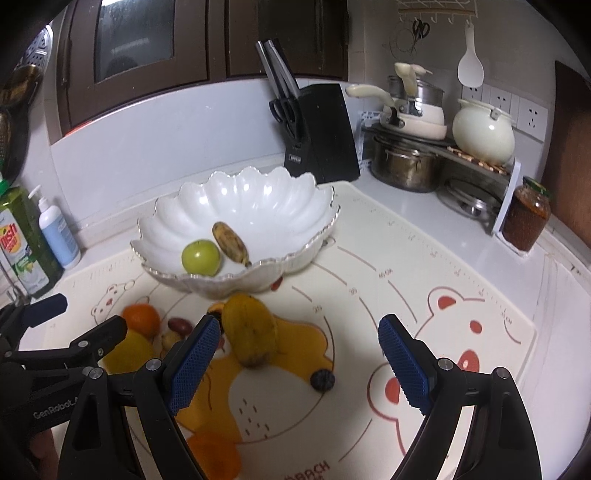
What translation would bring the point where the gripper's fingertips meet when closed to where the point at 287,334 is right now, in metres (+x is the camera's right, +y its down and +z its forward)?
(-0.013, 0.044, 0.090)

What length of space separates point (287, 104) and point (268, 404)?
44.3 cm

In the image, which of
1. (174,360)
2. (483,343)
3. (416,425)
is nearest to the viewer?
(174,360)

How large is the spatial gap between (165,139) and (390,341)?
0.48 meters

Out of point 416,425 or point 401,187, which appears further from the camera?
point 401,187

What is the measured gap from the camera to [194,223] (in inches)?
14.11

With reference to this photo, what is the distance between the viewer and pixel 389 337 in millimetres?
97

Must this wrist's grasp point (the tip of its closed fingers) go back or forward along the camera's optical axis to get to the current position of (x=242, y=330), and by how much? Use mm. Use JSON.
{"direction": "forward", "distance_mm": 57}

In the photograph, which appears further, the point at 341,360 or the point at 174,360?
the point at 341,360

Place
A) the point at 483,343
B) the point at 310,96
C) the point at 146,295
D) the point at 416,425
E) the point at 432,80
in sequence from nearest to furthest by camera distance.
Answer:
the point at 416,425, the point at 483,343, the point at 146,295, the point at 310,96, the point at 432,80

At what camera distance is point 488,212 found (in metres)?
0.35

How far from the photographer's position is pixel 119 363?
0.13 m

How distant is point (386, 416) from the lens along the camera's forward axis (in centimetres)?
14.7

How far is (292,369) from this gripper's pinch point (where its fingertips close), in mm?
91

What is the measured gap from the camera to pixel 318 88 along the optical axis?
1.134 ft

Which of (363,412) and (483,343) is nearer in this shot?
(363,412)

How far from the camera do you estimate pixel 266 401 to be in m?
0.17

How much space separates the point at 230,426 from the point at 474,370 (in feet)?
0.80

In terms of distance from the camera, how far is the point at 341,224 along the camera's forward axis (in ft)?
1.23

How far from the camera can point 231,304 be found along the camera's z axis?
20.4 centimetres

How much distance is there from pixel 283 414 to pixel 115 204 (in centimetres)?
48.2

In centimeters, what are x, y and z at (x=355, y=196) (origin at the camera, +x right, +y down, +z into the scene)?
(11.7, -11.9, 45.3)

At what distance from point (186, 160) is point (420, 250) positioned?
0.47 metres

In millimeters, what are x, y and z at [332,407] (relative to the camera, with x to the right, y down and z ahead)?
(29, 129, 159)

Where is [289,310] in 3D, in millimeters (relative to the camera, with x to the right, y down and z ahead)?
(-10, 61, 242)

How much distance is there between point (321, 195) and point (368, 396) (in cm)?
26.8

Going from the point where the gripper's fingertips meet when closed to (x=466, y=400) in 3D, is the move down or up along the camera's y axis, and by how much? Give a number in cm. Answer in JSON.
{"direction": "down", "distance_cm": 1.7}
